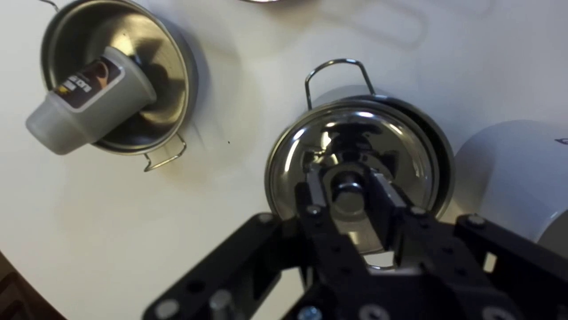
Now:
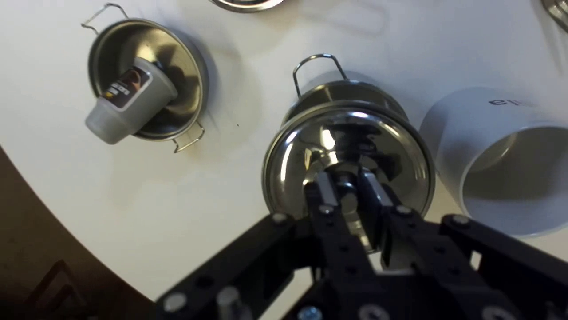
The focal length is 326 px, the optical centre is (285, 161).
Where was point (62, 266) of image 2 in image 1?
[14, 279]
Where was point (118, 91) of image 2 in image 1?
[75, 86]
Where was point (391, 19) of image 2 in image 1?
[431, 29]
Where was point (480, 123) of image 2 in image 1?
[553, 167]
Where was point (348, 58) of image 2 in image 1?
[374, 72]
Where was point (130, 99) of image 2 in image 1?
[91, 98]
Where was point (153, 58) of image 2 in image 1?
[131, 51]
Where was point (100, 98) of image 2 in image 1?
[51, 92]
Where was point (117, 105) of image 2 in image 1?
[72, 104]
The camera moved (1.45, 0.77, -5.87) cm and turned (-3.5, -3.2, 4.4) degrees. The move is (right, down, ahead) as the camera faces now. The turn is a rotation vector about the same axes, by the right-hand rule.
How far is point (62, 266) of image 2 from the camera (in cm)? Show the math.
Same point in image 1: (14, 279)
Lens distortion: small
Without the rotation = (14, 279) rotated by (3.5, 3.2, -4.4) degrees = (57, 271)
Shift in x = 57 − 62 = -5 px, too small to triangulate
Depth by eye ≈ 162.3 cm
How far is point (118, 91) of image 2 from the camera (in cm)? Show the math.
Same point in image 1: (75, 86)
Lens distortion: small
Without the rotation = (75, 86) rotated by (3.5, 3.2, -4.4) degrees = (91, 83)
Shift in x = 91 − 118 = -27 px
Pixels from centre = 91 − 285 = -194 px
Depth = (focal length × move right − pixels from centre × move ahead) ÷ shift = (326 × 1.45 − (-194) × (-5.87)) ÷ (-27) = (472.7 − 1138.78) ÷ (-27) = -666.08 ÷ (-27) = 24.7 cm
